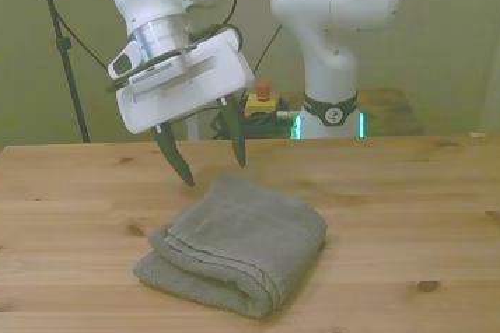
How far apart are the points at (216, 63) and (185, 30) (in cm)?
6.4
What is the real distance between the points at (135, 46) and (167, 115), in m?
0.102
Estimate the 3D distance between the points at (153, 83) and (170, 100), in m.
0.035
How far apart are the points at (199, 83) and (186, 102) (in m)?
0.033
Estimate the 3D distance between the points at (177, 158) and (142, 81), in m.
0.119
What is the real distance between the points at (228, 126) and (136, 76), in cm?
14.7
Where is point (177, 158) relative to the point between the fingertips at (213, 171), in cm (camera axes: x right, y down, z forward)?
-5.3, -1.8, 0.2
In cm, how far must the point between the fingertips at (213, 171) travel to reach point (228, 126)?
7.3
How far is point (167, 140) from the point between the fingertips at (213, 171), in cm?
8.0
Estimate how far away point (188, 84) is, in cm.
75.6
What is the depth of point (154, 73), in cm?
75.9
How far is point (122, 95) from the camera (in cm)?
78.7
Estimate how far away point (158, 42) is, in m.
0.731
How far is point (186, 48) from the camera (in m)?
0.752
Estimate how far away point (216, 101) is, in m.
0.756
